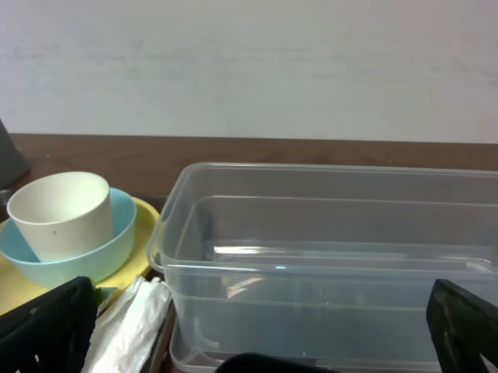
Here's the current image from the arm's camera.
1. Would the right arm have the shorter reach to the white napkin @ column 128, row 325, if arms stood at the photo's left and right edges?
No
2. Someone sees this photo reflected in a mirror. Which half, right or left, should they look at to find the cup?
Right
3. Which side of the gripper, left or right, faces away from the cup in the camera image?
Right
